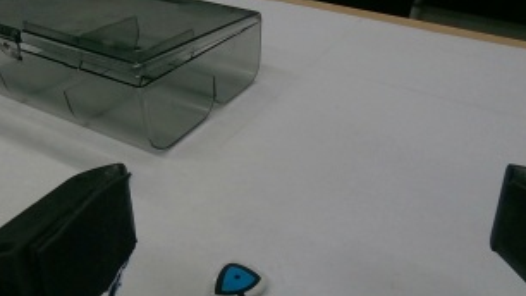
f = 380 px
**With +z pointing forward from the camera, does the lid @ (31,6) have the lesser z coordinate compared with the small blue fish-bone sticker @ (239,279)?
A: no
B: yes**
A

**Reading this image like a line of English text, which would you reach first, the small blue fish-bone sticker @ (239,279) or the lid @ (31,6)?
A: the small blue fish-bone sticker
B: the lid**
B

**To swap the places of the lid @ (31,6) and the small blue fish-bone sticker @ (239,279), which way in the image must the lid @ (31,6) move, left or right?
A: right
B: left**
A

**Counting pixel columns from the left edge, does the box @ (122,57) come after the middle column?
A: yes
B: no**
B

**If the camera pans right, does the box @ (122,57) leave the frame earlier or later than whatever is at the centre right now?
A: earlier
B: later**
A

